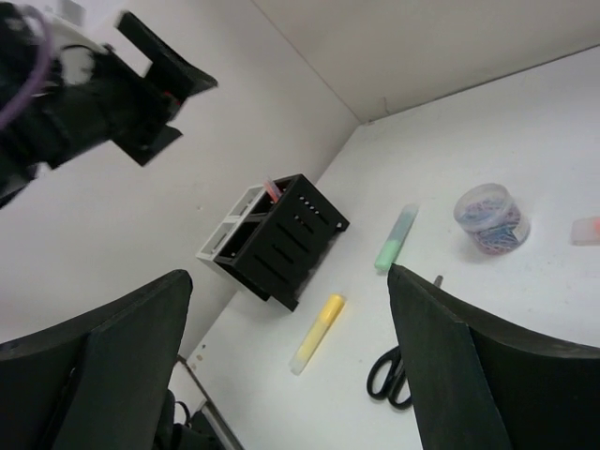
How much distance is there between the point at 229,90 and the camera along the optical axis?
839 millimetres

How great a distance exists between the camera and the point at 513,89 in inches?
22.82

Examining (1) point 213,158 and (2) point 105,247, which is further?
(1) point 213,158

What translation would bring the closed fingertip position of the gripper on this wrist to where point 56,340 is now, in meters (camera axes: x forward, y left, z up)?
(-0.072, 0.047, -0.005)

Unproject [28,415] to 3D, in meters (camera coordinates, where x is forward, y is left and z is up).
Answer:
(0.063, 0.047, -0.032)

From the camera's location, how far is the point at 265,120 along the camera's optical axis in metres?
0.880

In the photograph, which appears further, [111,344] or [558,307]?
[558,307]

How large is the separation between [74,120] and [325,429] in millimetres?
390

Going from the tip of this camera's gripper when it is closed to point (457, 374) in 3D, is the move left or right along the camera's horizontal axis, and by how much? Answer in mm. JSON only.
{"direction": "right", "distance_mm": 41}

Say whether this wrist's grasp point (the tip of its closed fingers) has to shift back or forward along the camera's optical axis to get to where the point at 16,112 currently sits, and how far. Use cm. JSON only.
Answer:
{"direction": "forward", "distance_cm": 14.1}

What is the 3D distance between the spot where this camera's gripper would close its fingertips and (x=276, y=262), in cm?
43.5

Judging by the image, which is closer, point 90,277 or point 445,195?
point 445,195

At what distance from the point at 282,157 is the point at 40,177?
0.496 m

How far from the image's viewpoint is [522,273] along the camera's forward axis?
359 mm

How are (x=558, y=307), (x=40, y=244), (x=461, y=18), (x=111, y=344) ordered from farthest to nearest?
(x=40, y=244)
(x=461, y=18)
(x=558, y=307)
(x=111, y=344)

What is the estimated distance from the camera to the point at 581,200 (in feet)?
1.196

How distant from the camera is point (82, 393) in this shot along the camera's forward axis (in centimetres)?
7.7

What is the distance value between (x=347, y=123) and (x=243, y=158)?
31.1cm

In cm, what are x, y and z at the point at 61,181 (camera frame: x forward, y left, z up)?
(68.8, 45.1, 8.7)

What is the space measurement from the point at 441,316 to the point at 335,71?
908 millimetres

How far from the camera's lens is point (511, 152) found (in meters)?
0.484

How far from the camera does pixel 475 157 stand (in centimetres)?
53.3

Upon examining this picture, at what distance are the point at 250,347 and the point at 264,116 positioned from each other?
1.744 feet

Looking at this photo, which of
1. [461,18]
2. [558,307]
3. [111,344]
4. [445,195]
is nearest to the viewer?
[111,344]

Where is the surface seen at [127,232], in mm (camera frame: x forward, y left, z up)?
(740, 351, -11)

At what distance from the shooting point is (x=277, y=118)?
894mm

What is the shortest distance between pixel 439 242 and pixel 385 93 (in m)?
0.516
